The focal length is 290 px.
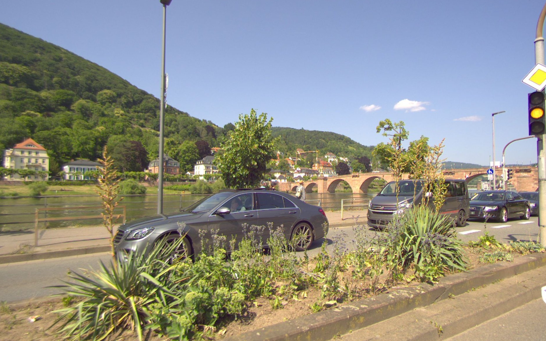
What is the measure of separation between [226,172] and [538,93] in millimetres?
10776

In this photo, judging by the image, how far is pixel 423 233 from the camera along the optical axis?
4.09 m

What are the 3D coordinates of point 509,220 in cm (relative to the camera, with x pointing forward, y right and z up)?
(1299, 1082, -222)

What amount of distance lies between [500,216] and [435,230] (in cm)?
1245

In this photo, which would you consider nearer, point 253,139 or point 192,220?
point 192,220

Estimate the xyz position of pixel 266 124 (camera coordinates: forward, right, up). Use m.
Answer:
(12.91, -0.28, 1.97)

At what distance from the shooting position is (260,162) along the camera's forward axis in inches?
495

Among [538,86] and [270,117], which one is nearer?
[538,86]

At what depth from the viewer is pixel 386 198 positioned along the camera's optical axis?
10.6 metres

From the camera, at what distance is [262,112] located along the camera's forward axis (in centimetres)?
1324

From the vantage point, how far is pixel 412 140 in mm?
19633

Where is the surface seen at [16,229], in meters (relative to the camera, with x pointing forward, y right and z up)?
(9.08, -8.03, -1.78)

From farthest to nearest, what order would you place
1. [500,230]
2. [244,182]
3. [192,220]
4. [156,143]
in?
1. [244,182]
2. [500,230]
3. [156,143]
4. [192,220]

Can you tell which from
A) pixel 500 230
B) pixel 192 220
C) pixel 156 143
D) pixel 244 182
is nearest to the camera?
pixel 192 220

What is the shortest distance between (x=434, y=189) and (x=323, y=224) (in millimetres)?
1804

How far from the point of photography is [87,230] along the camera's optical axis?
30.6 ft

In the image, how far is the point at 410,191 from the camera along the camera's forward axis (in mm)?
4521

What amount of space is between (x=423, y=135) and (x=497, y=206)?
24.1 ft

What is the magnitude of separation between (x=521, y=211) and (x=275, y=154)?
44.0 feet

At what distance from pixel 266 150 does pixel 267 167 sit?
3.75 feet

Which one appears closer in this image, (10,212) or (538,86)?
(538,86)

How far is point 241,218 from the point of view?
6.23m

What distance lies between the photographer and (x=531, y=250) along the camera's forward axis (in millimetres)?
4840
